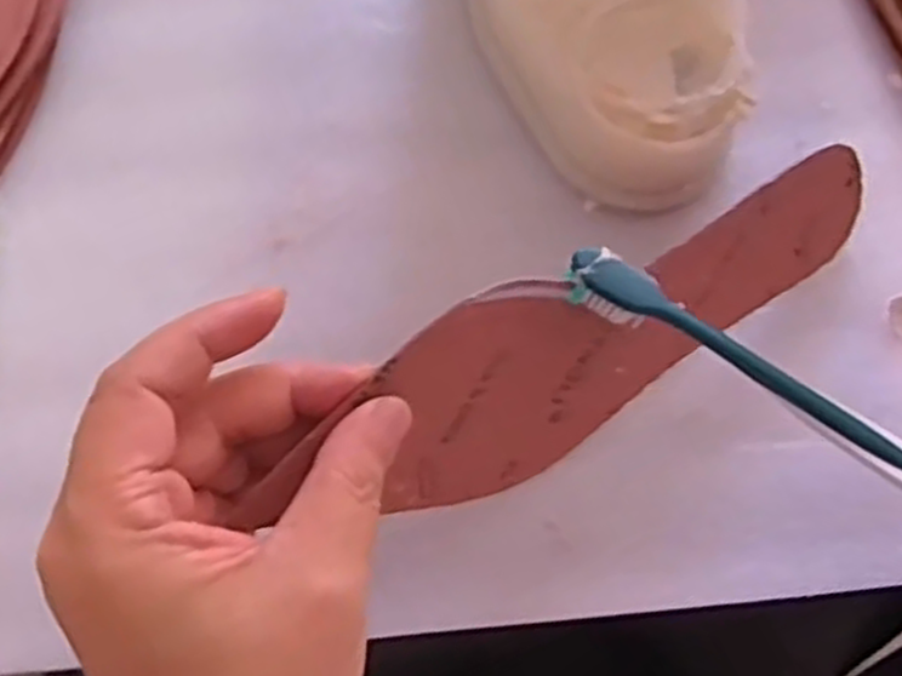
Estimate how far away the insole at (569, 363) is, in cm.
32.9
